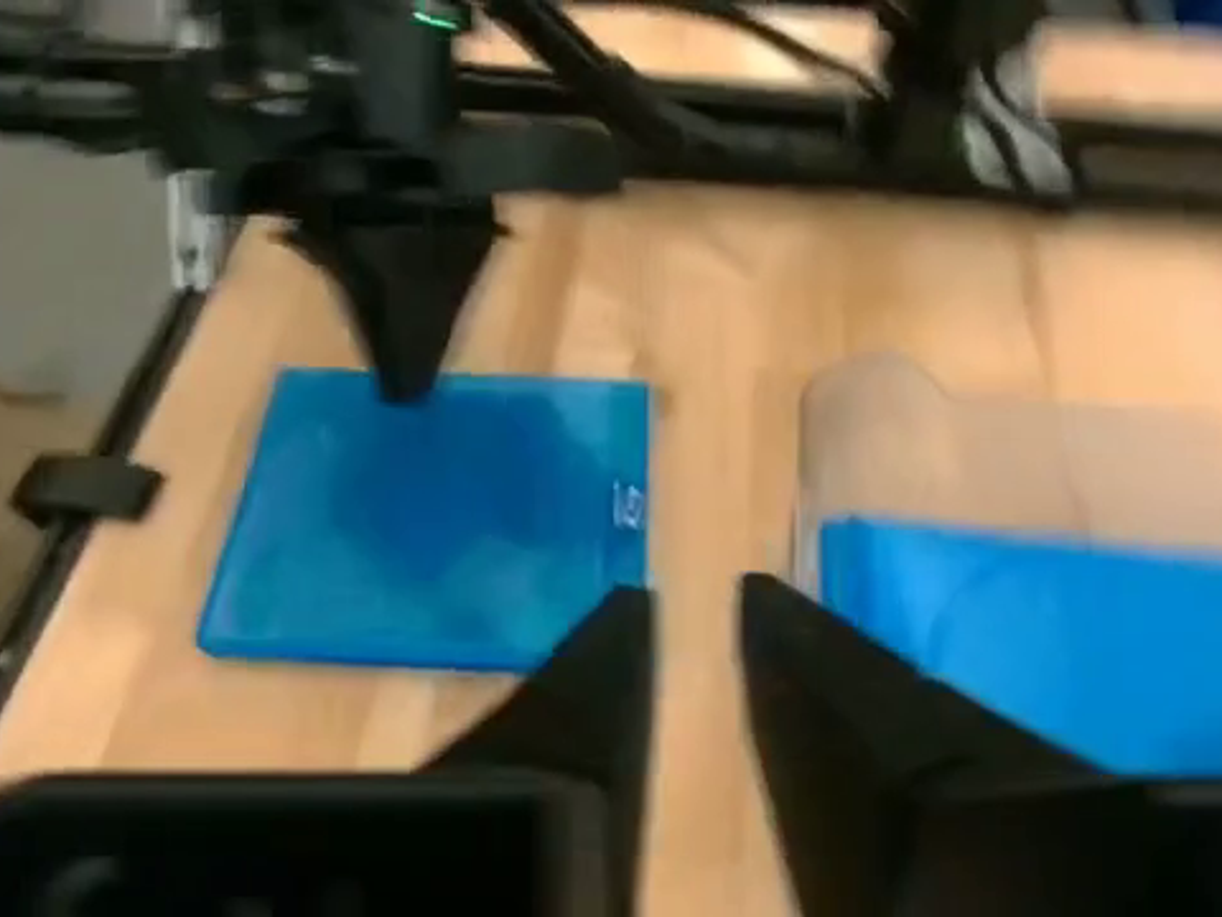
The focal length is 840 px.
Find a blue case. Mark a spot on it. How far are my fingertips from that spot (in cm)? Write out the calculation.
Where the fingertips would meet: pixel (698, 604), depth ≈ 10.9 cm
Blue case: pixel (441, 526), depth ≈ 34.2 cm
Ahead = object depth - fingertip depth = 34.2 - 10.9 = 23.3 cm
Right of the fingertips ≈ -8.3 cm
Down from the fingertips ≈ 0.7 cm
Distance = √(ahead² + right² + down²) = √(23.3² + (-8.3)² + 0.7²) = 24.7 cm
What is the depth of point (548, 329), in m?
0.409
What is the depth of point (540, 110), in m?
0.473
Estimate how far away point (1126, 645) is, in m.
0.281
